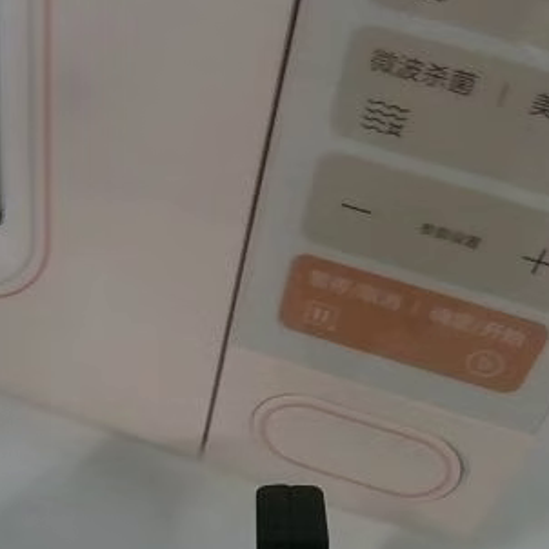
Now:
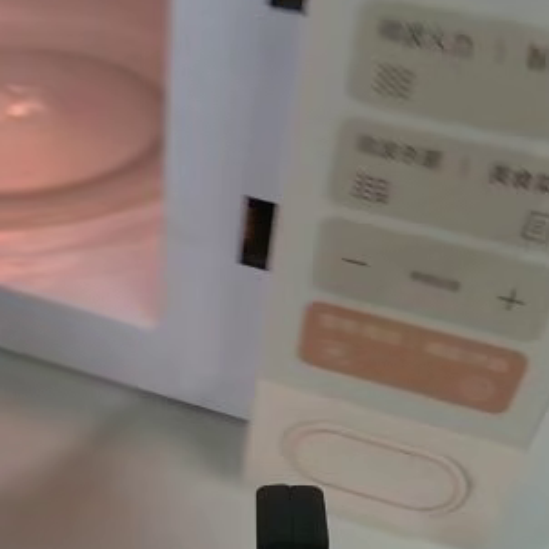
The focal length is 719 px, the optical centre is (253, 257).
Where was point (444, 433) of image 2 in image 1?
[441, 413]
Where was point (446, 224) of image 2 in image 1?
[472, 166]
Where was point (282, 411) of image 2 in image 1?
[254, 382]
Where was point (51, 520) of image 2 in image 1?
out of view
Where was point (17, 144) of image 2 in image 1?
out of view
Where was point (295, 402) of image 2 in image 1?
[270, 372]
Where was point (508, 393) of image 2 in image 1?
[521, 370]
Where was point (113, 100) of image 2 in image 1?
hidden
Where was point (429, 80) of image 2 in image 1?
out of view
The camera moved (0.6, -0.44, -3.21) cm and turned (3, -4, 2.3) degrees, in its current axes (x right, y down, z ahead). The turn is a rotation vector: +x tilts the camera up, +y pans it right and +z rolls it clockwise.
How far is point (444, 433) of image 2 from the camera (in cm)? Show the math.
Same point in image 1: (441, 413)
Lens distortion: small
Without the rotation = (441, 413) rotated by (-3, 4, -2.3) degrees = (506, 448)
Disparity in x = 506 − 444 = 62 px
Pixels from centre = 506 − 253 = 253 px
Depth = (focal length × move right − pixels from centre × move ahead) ÷ disparity = (719 × 0.6 − 253 × (-3.21)) ÷ 62 = (431.4 − (-812.13)) ÷ 62 = 1243.53 ÷ 62 = 20.1 cm
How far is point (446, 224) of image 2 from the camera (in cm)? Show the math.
Same point in image 1: (472, 166)
Lens distortion: small
Without the rotation = (472, 166) rotated by (-3, 4, -2.3) degrees = (524, 192)
Disparity in x = 524 − 446 = 78 px
Pixels from centre = 524 − 253 = 271 px
Depth = (focal length × move right − pixels from centre × move ahead) ÷ disparity = (719 × 0.6 − 271 × (-3.21)) ÷ 78 = (431.4 − (-869.91)) ÷ 78 = 1301.31 ÷ 78 = 16.7 cm
